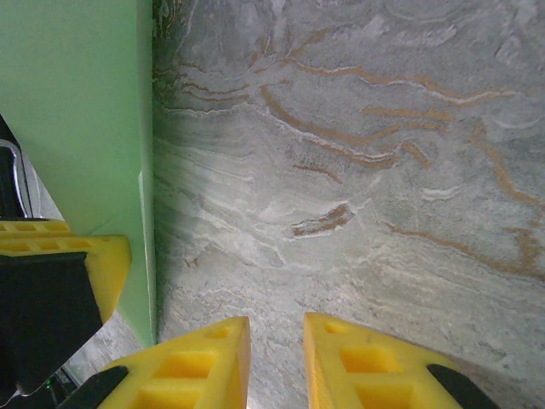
**Which is further into the scene, the surface at (249,192) or the surface at (402,153)?**
Of the surface at (249,192) and the surface at (402,153), the one sitting further away is the surface at (249,192).

**What's the z-distance of the worktop near (383,170) from the camera? A rough figure will do.**
The worktop near (383,170) sits 89mm from the camera.

**how far away is the surface at (248,88) from the camera in this shot
A rough figure will do.**
In this image, the depth of the surface at (248,88) is roughly 118mm.

**I'm trying to tell which is farther from the camera, the surface at (493,305) or the surface at (348,209).**
In terms of distance to the camera, between the surface at (493,305) and the surface at (348,209) the larger belongs to the surface at (348,209).

